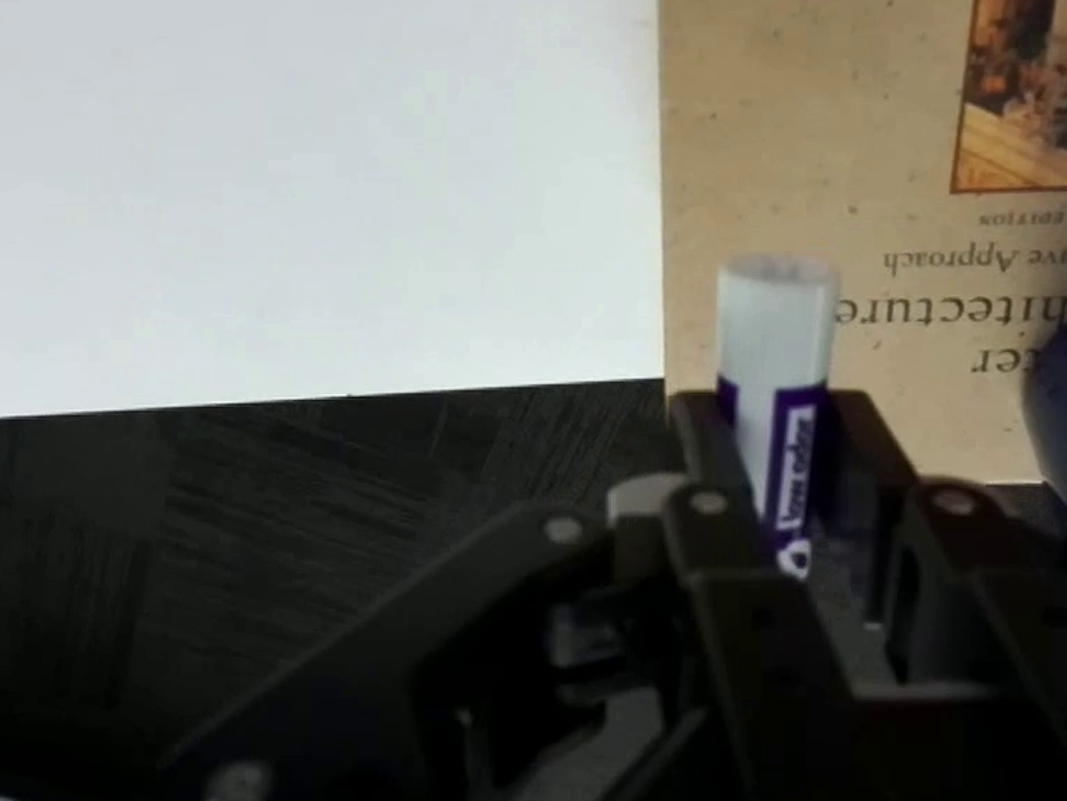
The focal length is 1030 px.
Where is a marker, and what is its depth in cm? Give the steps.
Pixel: (778, 289)
Endpoints: (721, 409), (819, 419)
Apparent size = sqrt((819 - 721)^2 + (419 - 409)^2) = 99 px
Actual size: about 1.5 cm
Distance from the camera = focal length * actual size / apparent size = 1030 * 1.5 / 99 = 15.6 cm
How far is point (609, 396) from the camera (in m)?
1.146
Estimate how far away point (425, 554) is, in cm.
128.2
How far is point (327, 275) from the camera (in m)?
0.375
